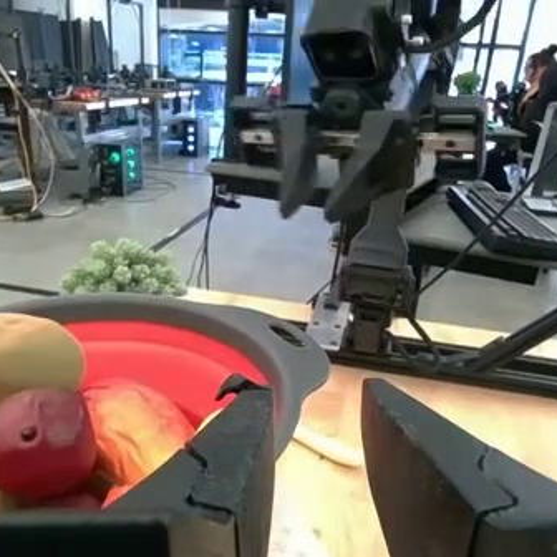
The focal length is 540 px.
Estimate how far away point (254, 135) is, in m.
0.41
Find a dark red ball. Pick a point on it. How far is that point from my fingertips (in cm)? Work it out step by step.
Where the fingertips would meet: pixel (314, 397), depth ≈ 11.0 cm
Dark red ball: pixel (37, 446), depth ≈ 20.7 cm
Ahead = object depth - fingertip depth = 20.7 - 11.0 = 9.7 cm
Right of the fingertips ≈ -9.8 cm
Down from the fingertips ≈ 3.6 cm
Straight-line distance = √(ahead² + right² + down²) = √(9.7² + (-9.8)² + 3.6²) = 14.3 cm
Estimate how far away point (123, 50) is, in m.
5.32
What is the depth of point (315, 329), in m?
0.75
